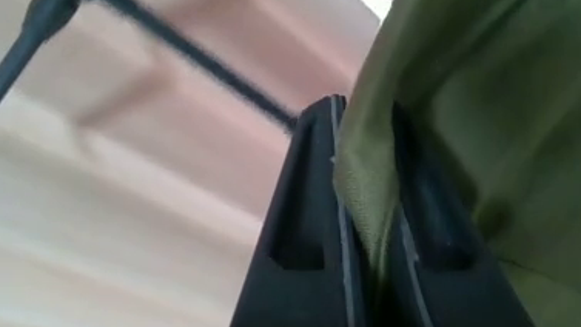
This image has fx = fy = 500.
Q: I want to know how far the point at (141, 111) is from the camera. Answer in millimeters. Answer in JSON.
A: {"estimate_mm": 759}
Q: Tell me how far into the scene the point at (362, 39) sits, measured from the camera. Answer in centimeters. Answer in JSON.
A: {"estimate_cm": 76.4}
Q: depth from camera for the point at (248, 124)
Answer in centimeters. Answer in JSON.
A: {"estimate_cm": 86.9}
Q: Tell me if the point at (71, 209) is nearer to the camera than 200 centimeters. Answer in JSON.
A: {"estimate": true}
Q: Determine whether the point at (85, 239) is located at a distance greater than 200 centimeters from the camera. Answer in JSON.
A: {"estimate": false}
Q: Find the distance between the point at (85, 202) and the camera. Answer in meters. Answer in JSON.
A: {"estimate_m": 0.856}
